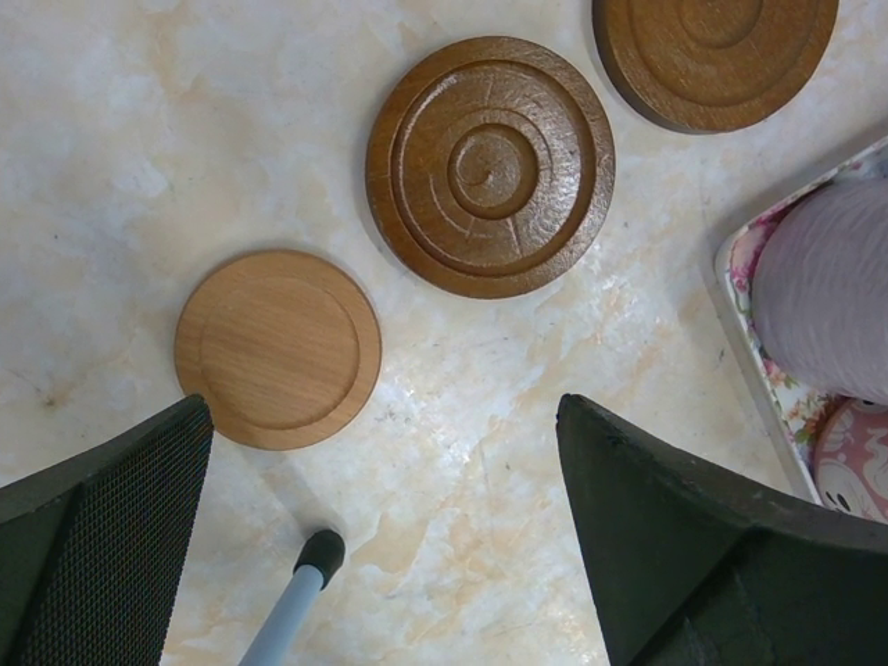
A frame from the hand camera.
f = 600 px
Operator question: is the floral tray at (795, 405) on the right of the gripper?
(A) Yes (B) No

(A) Yes

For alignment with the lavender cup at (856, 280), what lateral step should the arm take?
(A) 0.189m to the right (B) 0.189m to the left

(A) 0.189m to the right

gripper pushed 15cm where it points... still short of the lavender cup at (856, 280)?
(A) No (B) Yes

(A) No

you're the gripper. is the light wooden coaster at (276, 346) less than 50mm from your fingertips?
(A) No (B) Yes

(A) No

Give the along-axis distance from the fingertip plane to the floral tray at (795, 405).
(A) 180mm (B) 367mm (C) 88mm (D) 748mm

(C) 88mm

